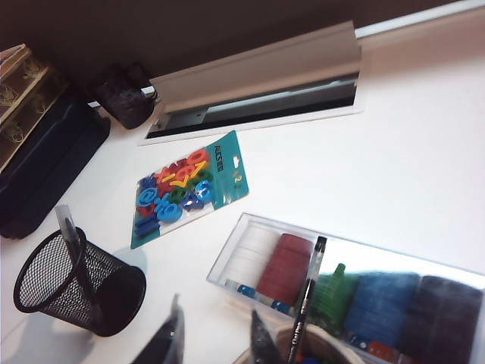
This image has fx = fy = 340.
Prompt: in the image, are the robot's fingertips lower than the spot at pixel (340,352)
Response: no

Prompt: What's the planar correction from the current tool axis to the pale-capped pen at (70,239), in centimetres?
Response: left: 17.3 cm, down: 15.1 cm

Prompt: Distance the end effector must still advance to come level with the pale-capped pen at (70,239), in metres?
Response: 0.202 m

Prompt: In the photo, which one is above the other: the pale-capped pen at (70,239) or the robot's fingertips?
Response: the pale-capped pen at (70,239)

